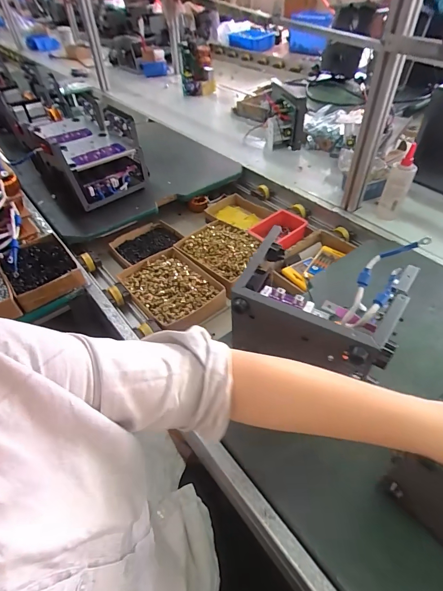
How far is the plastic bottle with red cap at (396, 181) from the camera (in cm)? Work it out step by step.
Endpoints: (415, 142), (383, 219)
True size ≈ 19.9 cm
Size in pixels = √((415 - 383)² + (219 - 142)²) = 83 px
Focal length ≈ 340 px
Distance from the camera = focal length · true size / size in pixels = 340 · 19.9 / 83 = 81.5 cm
